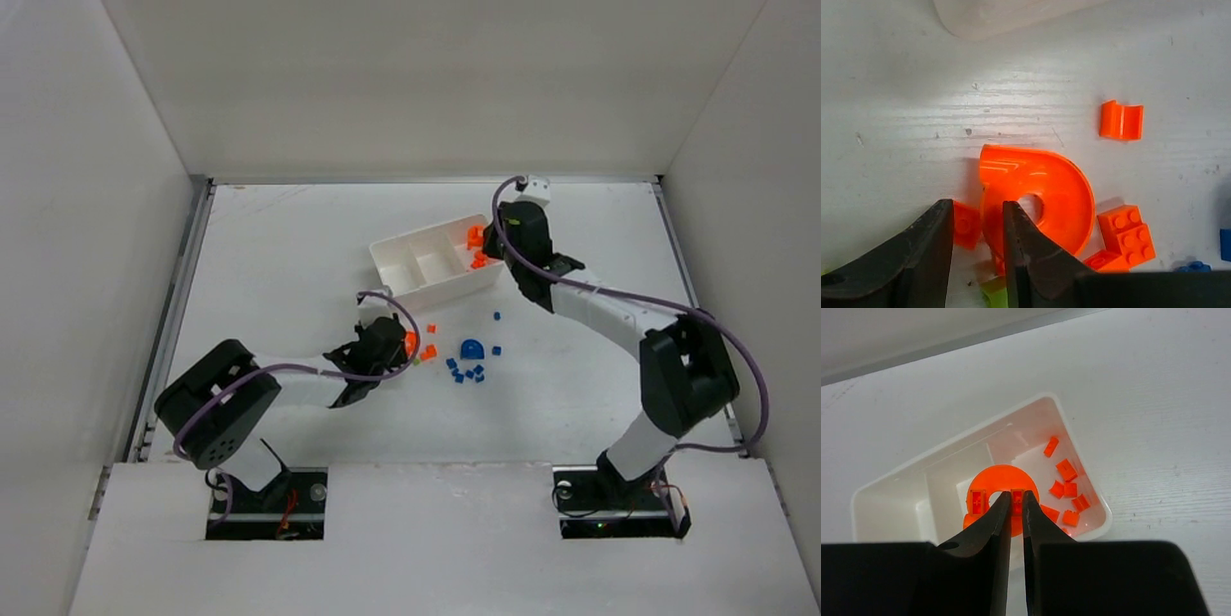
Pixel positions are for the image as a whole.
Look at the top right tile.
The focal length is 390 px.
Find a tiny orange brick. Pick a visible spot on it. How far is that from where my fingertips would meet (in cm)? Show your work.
Where the fingertips would meet: pixel (982, 209), depth ≈ 14.9 cm
Tiny orange brick: pixel (968, 224), depth ≈ 15.8 cm
Ahead = object depth − fingertip depth = 15.8 − 14.9 = 0.9 cm
Right of the fingertips ≈ -0.6 cm
Down from the fingertips ≈ 0.7 cm
Total distance = √(ahead² + right² + down²) = √(0.9² + (-0.6)² + 0.7²) = 1.3 cm
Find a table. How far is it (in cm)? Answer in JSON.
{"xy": [827, 70], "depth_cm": 14.9}
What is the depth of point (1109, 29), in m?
0.18
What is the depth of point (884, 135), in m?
0.15
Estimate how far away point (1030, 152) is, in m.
0.15
